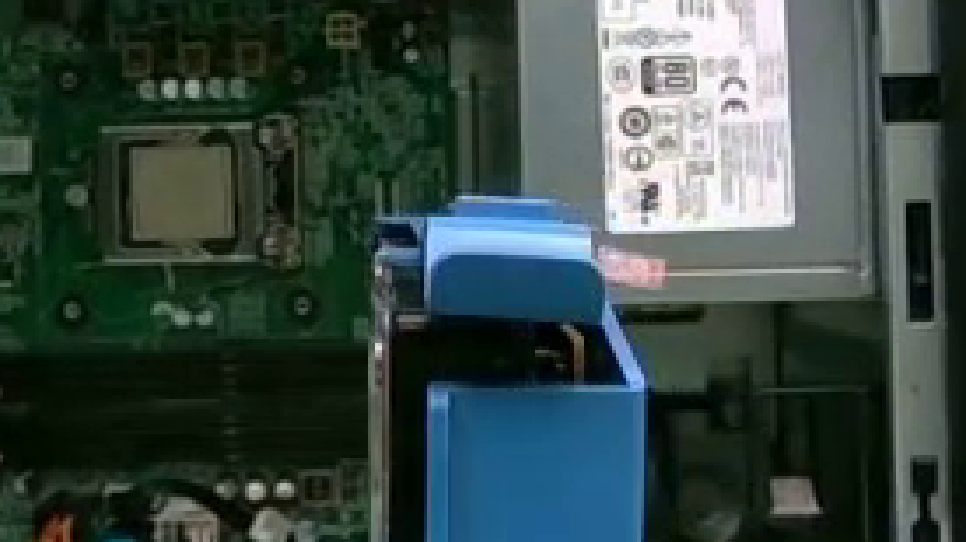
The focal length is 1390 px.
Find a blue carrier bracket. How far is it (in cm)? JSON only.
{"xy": [530, 452], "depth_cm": 12.3}
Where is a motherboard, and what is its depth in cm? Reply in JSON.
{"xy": [82, 82], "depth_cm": 45.2}
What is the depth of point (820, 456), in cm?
31.3
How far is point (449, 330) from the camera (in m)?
0.132
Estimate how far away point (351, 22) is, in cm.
44.6
